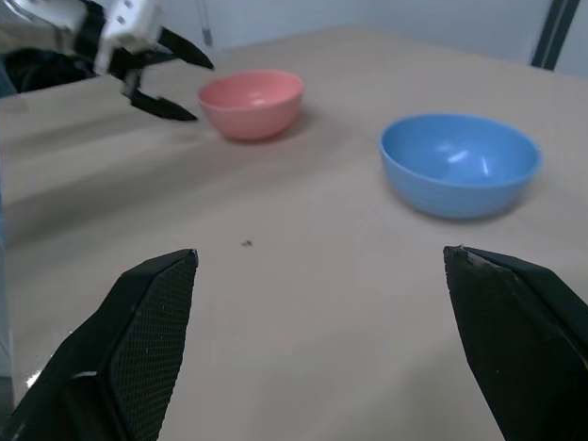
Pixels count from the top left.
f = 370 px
### Check whether the distance from the camera to the blue bowl seen at 460,164 is below 18 cm. Yes or no?
no

### What's farther from the viewpoint: pixel 167,347 or pixel 6,143? Reply in plain English.
Of the pair pixel 167,347 and pixel 6,143, the one farther out is pixel 6,143.

### Distance of pixel 504,359 from the lens? Reply in plain English.
The depth of pixel 504,359 is 7.2 cm.

### Pixel 537,279 — depth? Reply in plain English.
In camera coordinates, pixel 537,279 has a depth of 7.0 cm.

